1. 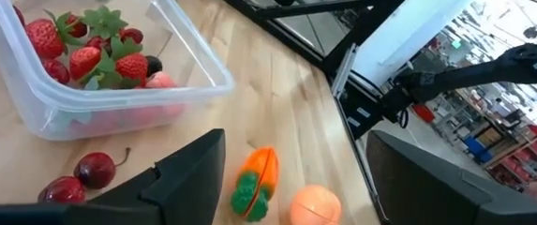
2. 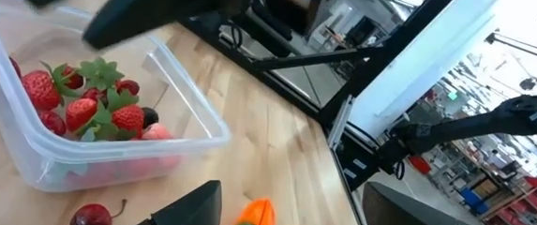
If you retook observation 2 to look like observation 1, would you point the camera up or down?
Down.
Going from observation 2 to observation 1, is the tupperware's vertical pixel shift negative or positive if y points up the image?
Positive.
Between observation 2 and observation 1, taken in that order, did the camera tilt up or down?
Down.
